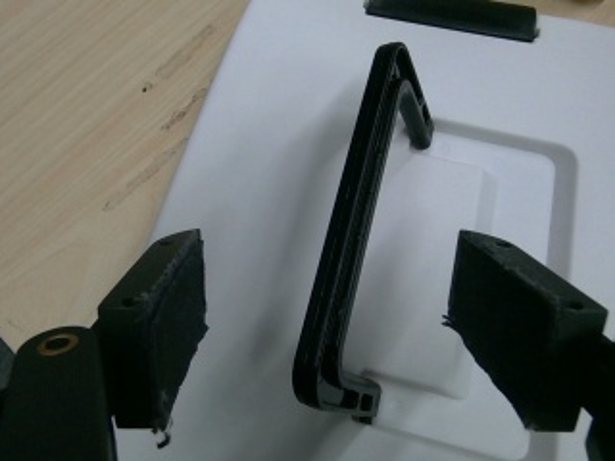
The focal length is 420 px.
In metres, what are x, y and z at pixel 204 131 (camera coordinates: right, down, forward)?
(-0.041, -0.039, 0.165)

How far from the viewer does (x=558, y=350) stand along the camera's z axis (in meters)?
0.07

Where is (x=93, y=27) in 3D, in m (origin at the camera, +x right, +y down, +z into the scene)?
(-0.113, -0.107, 0.214)

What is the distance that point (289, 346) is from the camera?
0.14 meters

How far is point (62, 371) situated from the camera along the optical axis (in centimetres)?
5.8

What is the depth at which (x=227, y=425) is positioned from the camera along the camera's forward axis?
13.3 cm

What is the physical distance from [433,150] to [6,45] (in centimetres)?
22.3

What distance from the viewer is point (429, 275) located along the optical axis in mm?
145

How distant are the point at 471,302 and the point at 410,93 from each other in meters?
0.07

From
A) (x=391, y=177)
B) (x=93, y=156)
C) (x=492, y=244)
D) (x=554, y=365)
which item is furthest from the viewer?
(x=93, y=156)

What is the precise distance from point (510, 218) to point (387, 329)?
62mm

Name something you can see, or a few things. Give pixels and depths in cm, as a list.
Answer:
- black lid handle (360, 231): 10.7 cm

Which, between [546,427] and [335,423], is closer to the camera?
[546,427]

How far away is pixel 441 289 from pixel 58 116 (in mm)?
190

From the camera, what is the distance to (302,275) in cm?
14.7

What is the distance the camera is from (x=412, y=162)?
0.16 meters

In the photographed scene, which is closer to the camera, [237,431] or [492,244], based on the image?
[492,244]

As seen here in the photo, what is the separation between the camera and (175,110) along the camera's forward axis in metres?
0.20
